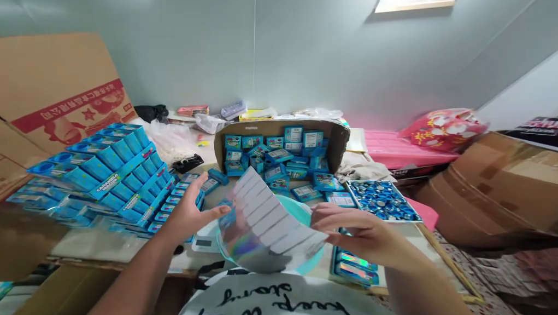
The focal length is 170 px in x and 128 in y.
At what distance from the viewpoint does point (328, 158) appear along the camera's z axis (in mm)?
872

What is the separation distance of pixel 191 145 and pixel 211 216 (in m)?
0.794

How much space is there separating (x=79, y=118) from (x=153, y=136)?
0.282 metres

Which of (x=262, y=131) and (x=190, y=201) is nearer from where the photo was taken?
(x=190, y=201)

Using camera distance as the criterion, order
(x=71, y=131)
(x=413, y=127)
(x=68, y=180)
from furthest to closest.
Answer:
(x=413, y=127) → (x=71, y=131) → (x=68, y=180)

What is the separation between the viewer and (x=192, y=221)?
246mm

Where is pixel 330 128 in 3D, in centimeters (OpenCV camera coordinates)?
(21.4, -17.1, 84.8)

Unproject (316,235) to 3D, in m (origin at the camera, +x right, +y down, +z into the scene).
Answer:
(0.042, 0.125, 0.224)

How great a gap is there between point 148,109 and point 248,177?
1.209 metres

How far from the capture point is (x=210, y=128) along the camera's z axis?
99.9 centimetres

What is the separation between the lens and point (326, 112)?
1.210 metres

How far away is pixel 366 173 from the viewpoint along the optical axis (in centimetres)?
82.9

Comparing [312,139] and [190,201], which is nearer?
[190,201]

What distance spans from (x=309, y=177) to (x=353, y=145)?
15.85 inches

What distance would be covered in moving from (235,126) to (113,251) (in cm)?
81.3

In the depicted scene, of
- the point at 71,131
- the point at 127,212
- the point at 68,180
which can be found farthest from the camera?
the point at 71,131

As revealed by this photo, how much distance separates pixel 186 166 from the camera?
0.784 meters

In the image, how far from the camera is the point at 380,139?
1.494 m

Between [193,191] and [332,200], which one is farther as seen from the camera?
[332,200]

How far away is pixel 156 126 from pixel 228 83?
0.684 m

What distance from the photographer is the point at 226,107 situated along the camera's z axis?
1173 millimetres

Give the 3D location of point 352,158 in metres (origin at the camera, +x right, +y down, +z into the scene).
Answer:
(0.359, 0.007, 1.005)

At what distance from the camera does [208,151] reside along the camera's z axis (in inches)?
37.74
